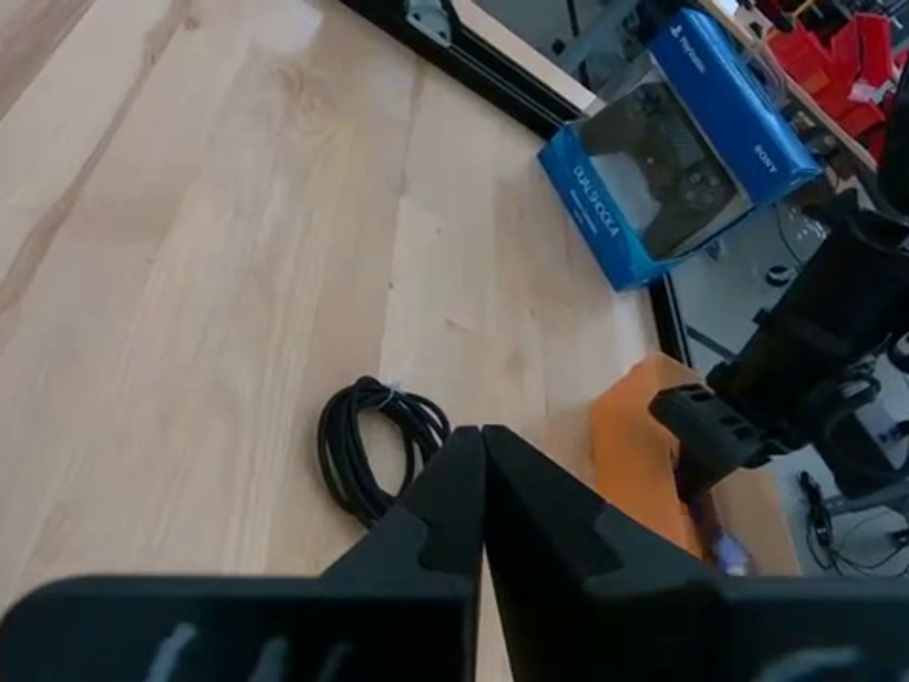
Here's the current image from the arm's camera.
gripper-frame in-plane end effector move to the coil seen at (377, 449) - left: 34 mm, then down: 121 mm
